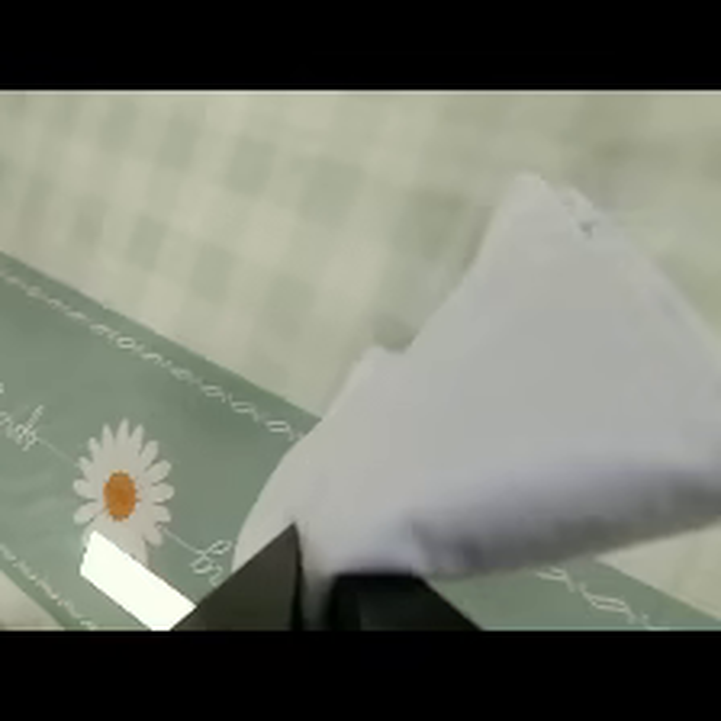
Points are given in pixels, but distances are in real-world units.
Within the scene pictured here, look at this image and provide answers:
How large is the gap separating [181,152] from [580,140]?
311 millimetres

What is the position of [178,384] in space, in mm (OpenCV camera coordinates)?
(-107, -13, 586)

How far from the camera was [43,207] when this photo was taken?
0.68 metres

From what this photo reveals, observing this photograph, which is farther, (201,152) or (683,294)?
(201,152)

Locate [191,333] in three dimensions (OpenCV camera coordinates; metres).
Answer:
(-0.096, -0.053, 0.580)

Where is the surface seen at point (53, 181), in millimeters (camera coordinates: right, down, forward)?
(-237, -200, 673)

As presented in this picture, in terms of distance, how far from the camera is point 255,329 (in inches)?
21.32

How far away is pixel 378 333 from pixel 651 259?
0.17 meters

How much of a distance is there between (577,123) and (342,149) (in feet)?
0.51

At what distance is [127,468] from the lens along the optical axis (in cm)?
61.8

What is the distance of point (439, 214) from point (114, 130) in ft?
1.05

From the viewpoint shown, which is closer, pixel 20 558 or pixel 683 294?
pixel 683 294

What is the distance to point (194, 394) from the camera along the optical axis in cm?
57.5

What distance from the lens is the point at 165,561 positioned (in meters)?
0.59

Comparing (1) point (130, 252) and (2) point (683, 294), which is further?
(1) point (130, 252)

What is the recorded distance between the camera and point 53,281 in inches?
26.65

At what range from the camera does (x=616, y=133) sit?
39.3cm

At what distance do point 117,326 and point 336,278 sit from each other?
22.4cm

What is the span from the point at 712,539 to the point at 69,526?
0.51 metres

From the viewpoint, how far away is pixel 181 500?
581 millimetres

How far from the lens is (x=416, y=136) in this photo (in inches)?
18.25
